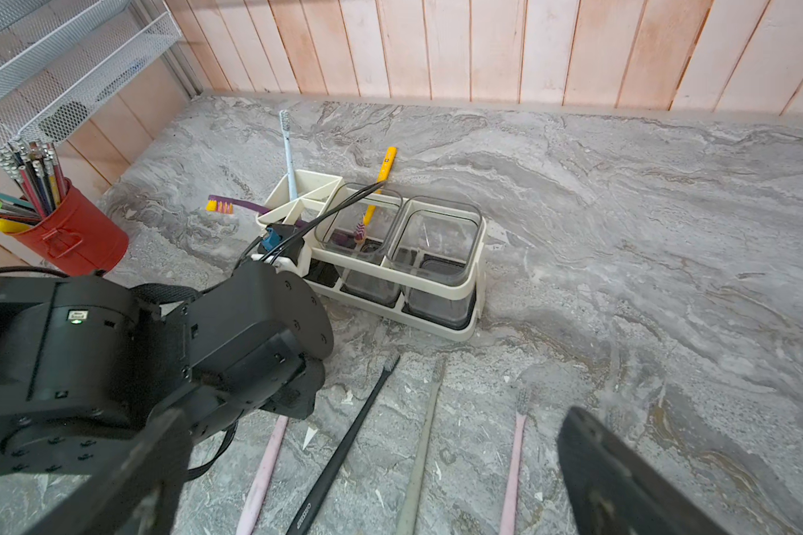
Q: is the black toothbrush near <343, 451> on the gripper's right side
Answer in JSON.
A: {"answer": false}
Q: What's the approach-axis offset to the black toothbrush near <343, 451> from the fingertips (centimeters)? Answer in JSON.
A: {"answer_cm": 16}
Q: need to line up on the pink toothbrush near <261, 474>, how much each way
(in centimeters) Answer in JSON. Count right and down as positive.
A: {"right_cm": -11, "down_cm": 28}
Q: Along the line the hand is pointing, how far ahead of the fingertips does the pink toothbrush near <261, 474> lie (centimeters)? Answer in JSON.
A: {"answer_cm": 16}
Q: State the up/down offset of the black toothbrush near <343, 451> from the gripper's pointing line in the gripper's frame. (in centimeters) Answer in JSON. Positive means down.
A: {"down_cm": 26}
